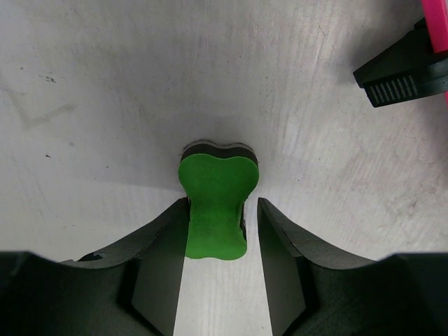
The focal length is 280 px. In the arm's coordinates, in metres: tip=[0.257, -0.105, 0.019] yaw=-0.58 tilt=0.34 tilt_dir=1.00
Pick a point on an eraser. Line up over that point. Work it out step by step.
Eraser: pixel (217, 182)
Where the gripper would land: (222, 204)
Offset right in the picture ≈ -0.003 m
Offset up in the picture ≈ 0.019 m
Picture right, in the arm's axes = (cos(yaw), sin(yaw)) = (cos(-0.58), sin(-0.58)) = (0.836, -0.548)
Picture up, in the arm's axes = (-sin(yaw), cos(yaw)) = (0.548, 0.836)
Move = offset right × picture right + offset up × picture up = -0.003 × (0.836, -0.548) + 0.019 × (0.548, 0.836) = (0.008, 0.018) m
Target = tip + move = (0.257, -0.105) + (0.008, 0.018) = (0.265, -0.087) m
Distance to move = √(0.008² + 0.018²) = 0.01970 m
Already lined up (within 0.02 m)? 0.01970 < 0.02, so yes
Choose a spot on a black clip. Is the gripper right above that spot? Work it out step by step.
Black clip: pixel (402, 70)
Where the gripper would land: (222, 204)
Offset right in the picture ≈ 0.065 m
Offset up in the picture ≈ 0.072 m
Picture right, in the arm's axes = (cos(yaw), sin(yaw)) = (cos(-0.58), sin(-0.58)) = (0.836, -0.548)
Picture up, in the arm's axes = (-sin(yaw), cos(yaw)) = (0.548, 0.836)
Move = offset right × picture right + offset up × picture up = 0.065 × (0.836, -0.548) + 0.072 × (0.548, 0.836) = (0.094, 0.025) m
Target = tip + move = (0.257, -0.105) + (0.094, 0.025) = (0.351, -0.080) m
Distance to move = √(0.094² + 0.025²) = 0.097 m
Lined up (within 0.02 m)? 0.097 ≥ 0.02, so no
